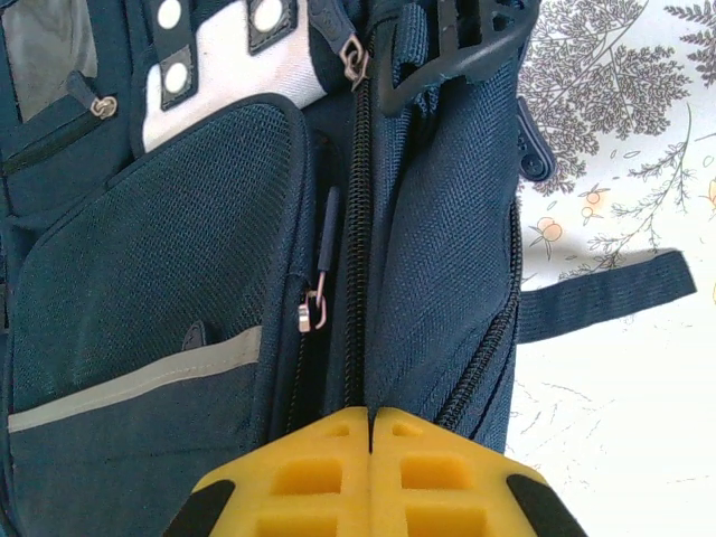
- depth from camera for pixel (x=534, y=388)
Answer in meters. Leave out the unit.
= 0.243
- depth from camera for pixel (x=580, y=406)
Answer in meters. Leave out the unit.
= 0.238
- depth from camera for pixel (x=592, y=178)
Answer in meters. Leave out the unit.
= 0.251
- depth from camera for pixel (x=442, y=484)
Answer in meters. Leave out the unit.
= 0.072
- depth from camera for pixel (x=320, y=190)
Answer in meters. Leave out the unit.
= 0.138
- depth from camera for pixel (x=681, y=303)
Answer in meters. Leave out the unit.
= 0.234
